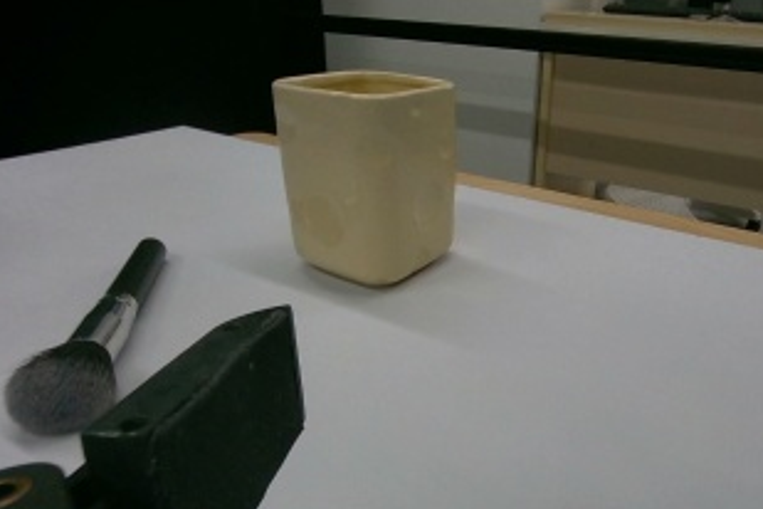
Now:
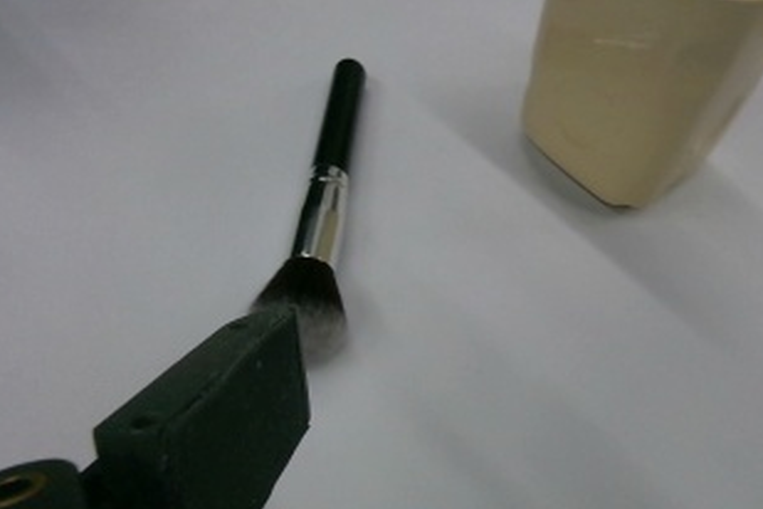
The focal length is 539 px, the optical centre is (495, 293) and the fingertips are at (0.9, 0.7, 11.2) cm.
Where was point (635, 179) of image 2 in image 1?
[382, 254]
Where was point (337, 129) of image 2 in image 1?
[132, 273]
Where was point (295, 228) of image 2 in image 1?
[77, 325]
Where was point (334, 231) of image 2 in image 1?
[116, 328]
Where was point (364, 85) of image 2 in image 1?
[164, 254]
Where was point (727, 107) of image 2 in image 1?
[428, 187]
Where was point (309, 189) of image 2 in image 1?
[97, 304]
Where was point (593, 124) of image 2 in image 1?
[335, 221]
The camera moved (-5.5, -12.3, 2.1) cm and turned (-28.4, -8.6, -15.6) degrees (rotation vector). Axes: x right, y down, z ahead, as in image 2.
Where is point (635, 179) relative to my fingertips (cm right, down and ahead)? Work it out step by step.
Match in image 1: (382, 254)
Lens distortion: small
Corrected for the turn = (382, 254) rotated by (28.4, 8.6, 15.6) degrees = (510, -69)
Parallax in y = -69 − 179 = -248 px
Pixels from centre = -69 − 293 = -362 px
Depth = (focal length × move down − pixels from centre × move ahead) ÷ parallax = (539 × (-12.3) − (-362) × 2.1) ÷ (-248) = (-6629.7 − (-760.2)) ÷ (-248) = -5869.5 ÷ (-248) = 23.7 cm
Right of the camera = (x − centre x) × depth ÷ focal length = (635 − 495) × 23.7 ÷ 539 = 6.2 cm
Down from the camera = (y − centre y) × depth ÷ focal length = (179 − 293) × 23.7 ÷ 539 = -5.0 cm
Offset = (right, down, depth) − fingertips = (6.2, -5.0, 23.7) − (0.9, 0.7, 11.2) = (5.3, -5.7, 12.5) cm
Between the fingers? no
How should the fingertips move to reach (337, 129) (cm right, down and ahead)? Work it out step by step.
Match in image 1: (132, 273)
Lens distortion: small
Corrected for the turn = (132, 273) rotated by (28.4, 8.6, 15.6) degrees = (240, -111)
Parallax in y = -111 − 129 = -240 px
Pixels from centre = -111 − 293 = -404 px
Depth = (focal length × move down − pixels from centre × move ahead) ÷ parallax = (539 × (-12.3) − (-404) × 2.1) ÷ (-240) = (-6629.7 − (-848.4)) ÷ (-240) = -5781.3 ÷ (-240) = 24.1 cm
Right of the camera = (x − centre x) × depth ÷ focal length = (337 − 495) × 24.1 ÷ 539 = -7.1 cm
Down from the camera = (y − centre y) × depth ÷ focal length = (129 − 293) × 24.1 ÷ 539 = -7.3 cm
Offset = (right, down, depth) − fingertips = (-7.1, -7.3, 24.1) − (0.9, 0.7, 11.2) = (-8.0, -8.0, 12.9) cm
Between the fingers? no
